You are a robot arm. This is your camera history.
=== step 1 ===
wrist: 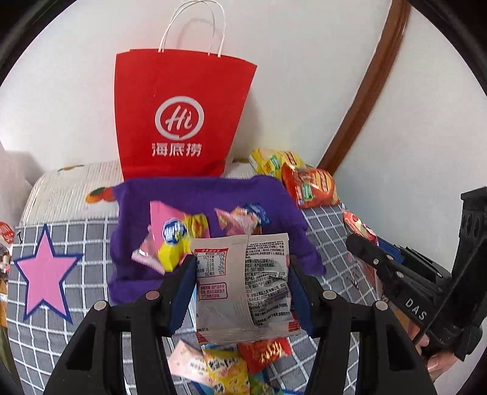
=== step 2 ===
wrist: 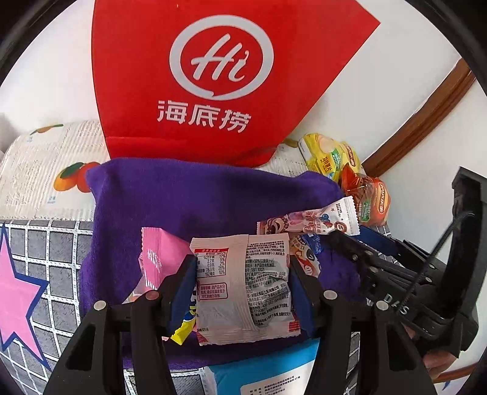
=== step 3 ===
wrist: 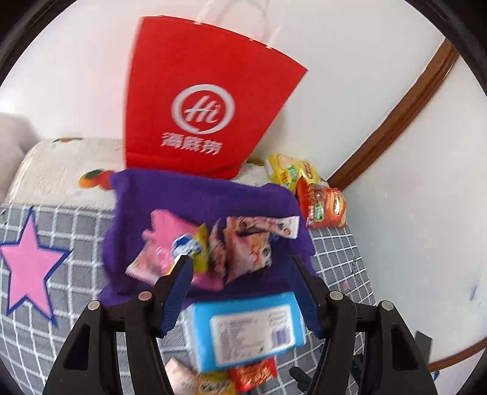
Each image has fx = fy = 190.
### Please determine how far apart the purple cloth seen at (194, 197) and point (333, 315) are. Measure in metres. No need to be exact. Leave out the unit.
0.29

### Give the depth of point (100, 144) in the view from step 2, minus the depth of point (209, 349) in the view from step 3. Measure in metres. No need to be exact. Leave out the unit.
0.04

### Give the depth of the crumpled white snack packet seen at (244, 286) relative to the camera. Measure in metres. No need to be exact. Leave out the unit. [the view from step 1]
0.10

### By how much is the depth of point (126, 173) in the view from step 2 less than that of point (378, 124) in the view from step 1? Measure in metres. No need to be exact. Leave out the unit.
0.30

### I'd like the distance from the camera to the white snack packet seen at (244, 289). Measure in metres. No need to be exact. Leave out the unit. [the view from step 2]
0.10

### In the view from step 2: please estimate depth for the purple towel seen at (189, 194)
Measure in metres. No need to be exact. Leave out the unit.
0.21

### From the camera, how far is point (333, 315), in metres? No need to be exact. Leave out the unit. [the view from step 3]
0.06

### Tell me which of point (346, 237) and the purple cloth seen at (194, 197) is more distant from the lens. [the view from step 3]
point (346, 237)

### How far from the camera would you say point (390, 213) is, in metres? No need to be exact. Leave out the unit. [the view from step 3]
0.49

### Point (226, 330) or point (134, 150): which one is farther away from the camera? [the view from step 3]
point (134, 150)

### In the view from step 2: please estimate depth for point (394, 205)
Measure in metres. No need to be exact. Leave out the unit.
0.47

